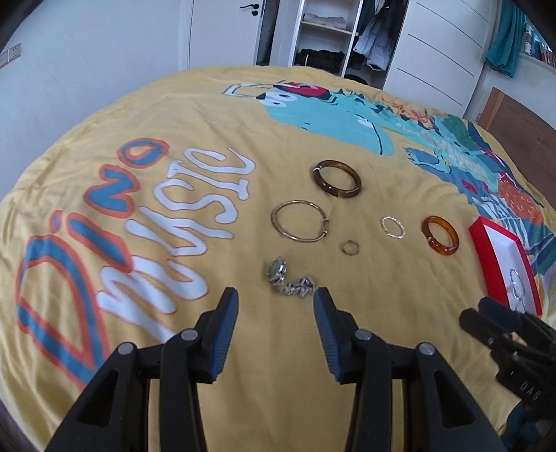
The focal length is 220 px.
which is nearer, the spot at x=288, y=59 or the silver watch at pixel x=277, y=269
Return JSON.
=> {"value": "silver watch at pixel x=277, y=269"}
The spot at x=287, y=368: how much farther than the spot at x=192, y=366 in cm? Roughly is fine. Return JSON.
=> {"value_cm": 8}
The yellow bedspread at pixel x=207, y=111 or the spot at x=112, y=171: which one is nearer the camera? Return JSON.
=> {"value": "spot at x=112, y=171"}
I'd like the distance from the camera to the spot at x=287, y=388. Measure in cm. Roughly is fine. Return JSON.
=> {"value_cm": 13}
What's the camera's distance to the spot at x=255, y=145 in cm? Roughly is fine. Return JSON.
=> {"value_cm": 34}
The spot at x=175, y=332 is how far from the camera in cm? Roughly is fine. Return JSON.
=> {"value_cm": 14}
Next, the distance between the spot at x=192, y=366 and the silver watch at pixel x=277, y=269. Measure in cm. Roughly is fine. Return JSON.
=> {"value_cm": 15}
